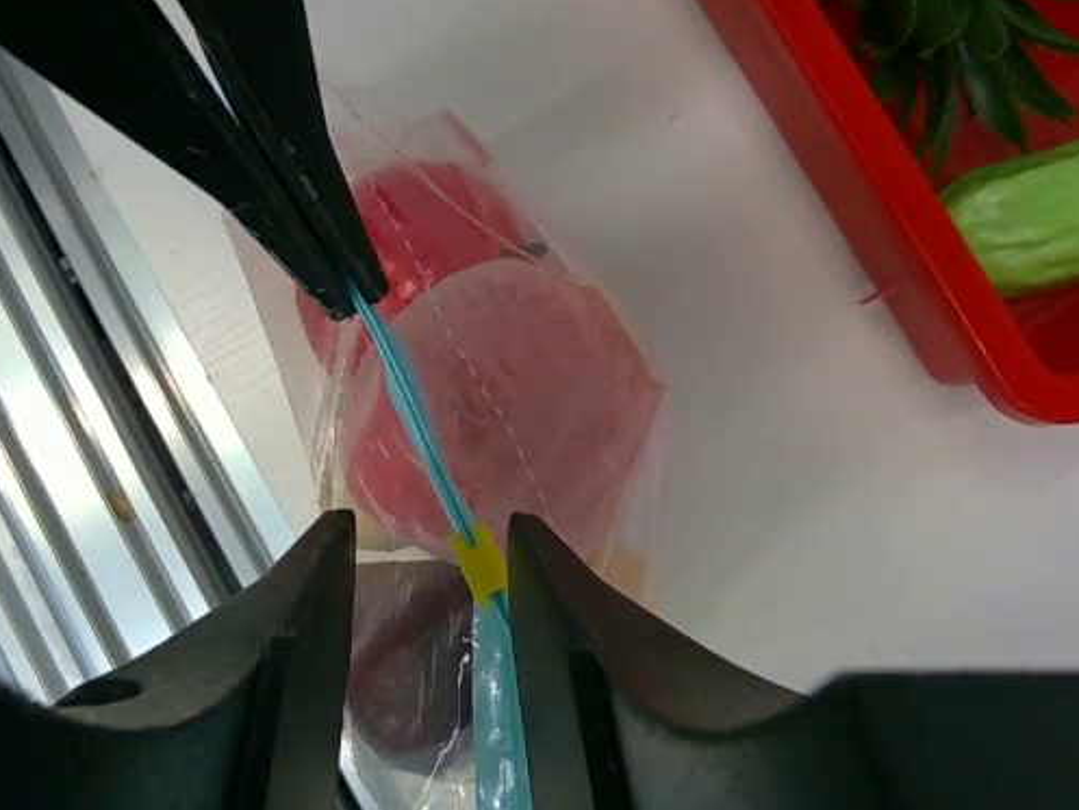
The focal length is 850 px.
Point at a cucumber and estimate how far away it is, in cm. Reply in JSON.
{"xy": [1041, 216], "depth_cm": 27.1}
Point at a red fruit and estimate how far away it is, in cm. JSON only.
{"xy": [543, 394], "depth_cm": 18.2}
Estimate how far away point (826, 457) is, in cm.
32.1
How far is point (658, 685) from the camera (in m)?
0.076
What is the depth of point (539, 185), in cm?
34.0
